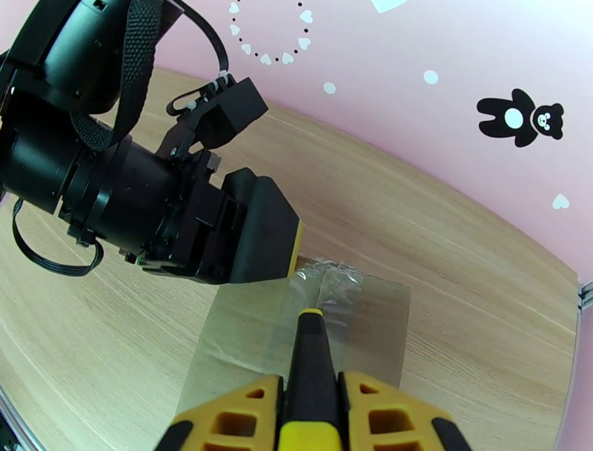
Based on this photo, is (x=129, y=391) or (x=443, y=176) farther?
(x=443, y=176)

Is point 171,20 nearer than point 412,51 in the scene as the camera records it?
Yes

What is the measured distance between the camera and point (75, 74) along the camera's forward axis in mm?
81

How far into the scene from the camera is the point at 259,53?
1.585ft

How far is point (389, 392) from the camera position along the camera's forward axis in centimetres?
7.4

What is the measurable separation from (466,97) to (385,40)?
144 mm

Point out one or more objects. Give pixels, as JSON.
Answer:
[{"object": "tape", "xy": [348, 294]}]

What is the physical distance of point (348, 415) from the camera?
0.222ft

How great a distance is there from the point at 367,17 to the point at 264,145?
0.263 metres

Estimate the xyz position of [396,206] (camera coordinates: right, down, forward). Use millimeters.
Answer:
(136, -41, 459)

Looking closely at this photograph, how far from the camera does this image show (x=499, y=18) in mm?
255

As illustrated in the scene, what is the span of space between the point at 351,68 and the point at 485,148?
0.245 metres

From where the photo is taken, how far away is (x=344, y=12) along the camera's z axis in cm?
36.2

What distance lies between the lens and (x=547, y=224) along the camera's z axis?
0.433 meters

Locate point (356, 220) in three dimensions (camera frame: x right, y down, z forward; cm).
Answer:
(7.0, -1.8, 43.7)

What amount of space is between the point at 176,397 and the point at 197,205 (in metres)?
0.267

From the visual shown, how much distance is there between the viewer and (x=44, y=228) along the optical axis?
35.9 cm

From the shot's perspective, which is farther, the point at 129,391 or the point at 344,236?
the point at 344,236
